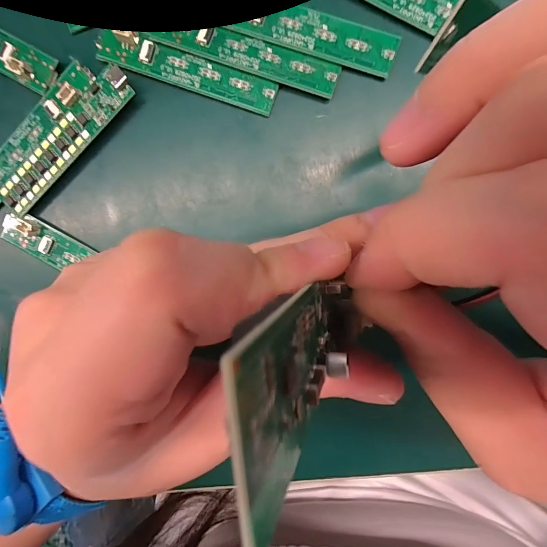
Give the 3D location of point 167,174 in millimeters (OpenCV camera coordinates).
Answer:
(-51, -47, 157)

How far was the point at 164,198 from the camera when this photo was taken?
0.512 ft

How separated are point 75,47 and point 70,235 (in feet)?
0.288

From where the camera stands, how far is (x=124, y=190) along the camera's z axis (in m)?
0.157

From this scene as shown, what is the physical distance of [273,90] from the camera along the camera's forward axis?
15.2cm

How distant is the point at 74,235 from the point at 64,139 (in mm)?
44

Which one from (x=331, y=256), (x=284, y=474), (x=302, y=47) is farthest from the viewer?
(x=302, y=47)

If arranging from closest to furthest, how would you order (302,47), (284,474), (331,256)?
(284,474) < (331,256) < (302,47)

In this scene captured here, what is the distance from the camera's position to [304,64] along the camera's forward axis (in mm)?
150

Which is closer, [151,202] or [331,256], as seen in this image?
[331,256]

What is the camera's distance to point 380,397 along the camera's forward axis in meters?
0.080

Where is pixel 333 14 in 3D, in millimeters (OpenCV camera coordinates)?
(24, -109, 148)

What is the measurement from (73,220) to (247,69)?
108mm

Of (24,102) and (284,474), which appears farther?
(24,102)

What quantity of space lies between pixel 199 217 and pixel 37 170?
0.080m

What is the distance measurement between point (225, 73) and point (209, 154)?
0.113 feet

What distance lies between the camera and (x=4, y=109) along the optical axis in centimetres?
15.8

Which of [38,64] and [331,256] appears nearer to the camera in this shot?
[331,256]

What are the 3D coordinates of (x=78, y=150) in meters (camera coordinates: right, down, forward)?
(-0.091, -0.057, 0.150)

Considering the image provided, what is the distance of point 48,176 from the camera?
15.1cm

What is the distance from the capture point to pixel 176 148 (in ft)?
0.517

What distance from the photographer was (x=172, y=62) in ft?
0.492

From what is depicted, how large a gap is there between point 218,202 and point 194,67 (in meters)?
0.060
